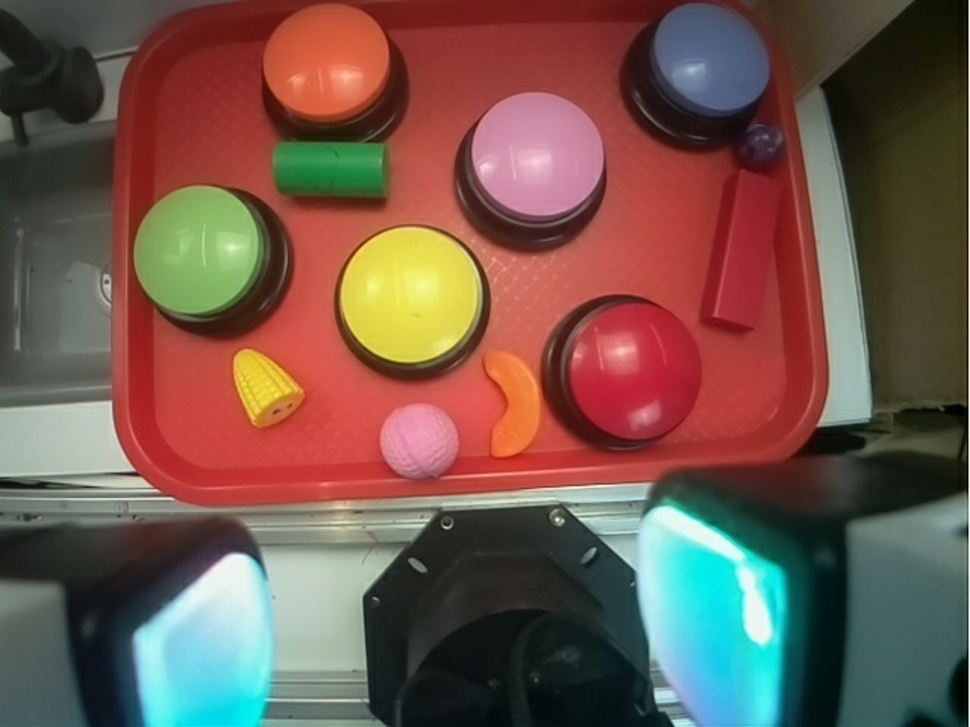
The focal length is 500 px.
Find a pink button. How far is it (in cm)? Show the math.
Pixel: (534, 162)
Edge pixels: (481, 121), (593, 196)
Span in the image = √((593 − 481)² + (196 − 121)²) = 135 px
Real span ≈ 7.2 cm
Depth = focal length × real span / span in the image = 500 × 7.2 / 135 = 26.7 cm
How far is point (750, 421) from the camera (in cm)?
29.0
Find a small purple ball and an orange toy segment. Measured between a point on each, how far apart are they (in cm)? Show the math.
Small purple ball: at (760, 143), depth ≈ 28.4 cm
Orange toy segment: at (514, 405), depth ≈ 28.1 cm
Offset across the image ≈ 21.4 cm
Depth offset = 28.4 − 28.1 = 0.3 cm
Distance = √(offset across the image² + depth offset²) = √(21.4² + 0.3²) = 21.4 cm
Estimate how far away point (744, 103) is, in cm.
27.5
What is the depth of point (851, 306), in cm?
29.6
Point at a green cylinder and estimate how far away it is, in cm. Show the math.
Pixel: (332, 168)
Edge pixels: (273, 171), (387, 171)
Span in the image = 387 − 273 = 114 px
Real span ≈ 6.3 cm
Depth = focal length × real span / span in the image = 500 × 6.3 / 114 = 27.6 cm
